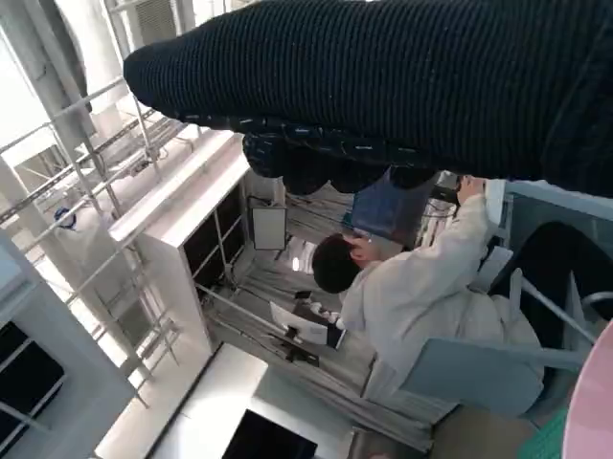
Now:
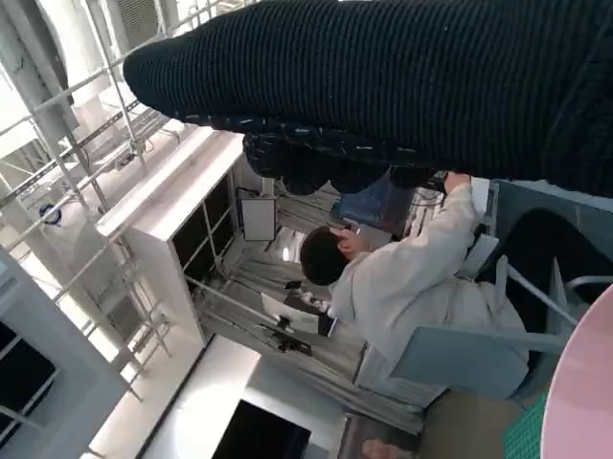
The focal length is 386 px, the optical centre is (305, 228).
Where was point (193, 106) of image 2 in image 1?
on the gripper
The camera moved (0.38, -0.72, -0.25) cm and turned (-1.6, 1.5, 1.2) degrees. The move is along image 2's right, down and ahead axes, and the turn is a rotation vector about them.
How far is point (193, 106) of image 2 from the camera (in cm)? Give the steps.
Same point in image 1: it moves with the camera, so can't triangulate
Depth by eye ≈ 8.8 cm
